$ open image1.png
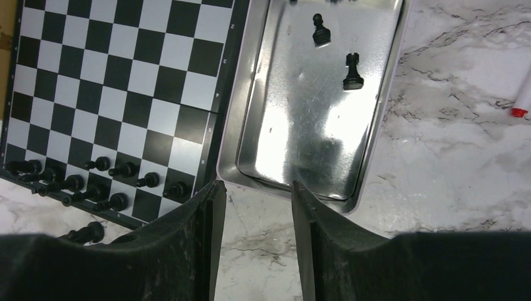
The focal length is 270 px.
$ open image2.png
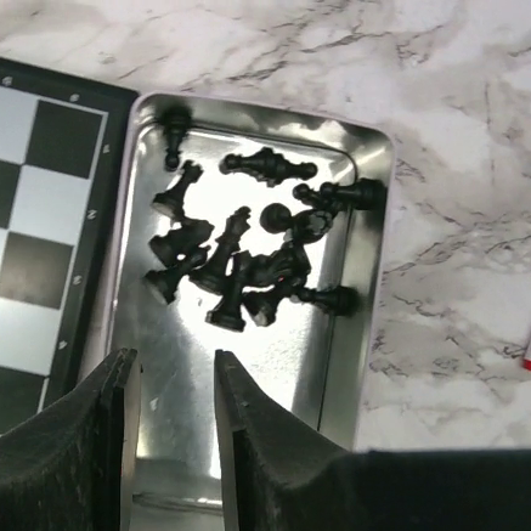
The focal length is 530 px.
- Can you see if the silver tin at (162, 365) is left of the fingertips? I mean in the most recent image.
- yep
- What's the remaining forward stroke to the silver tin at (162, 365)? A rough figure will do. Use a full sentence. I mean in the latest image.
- For the fingertips to be even with the silver tin at (162, 365), the arm must advance 0.06 meters.
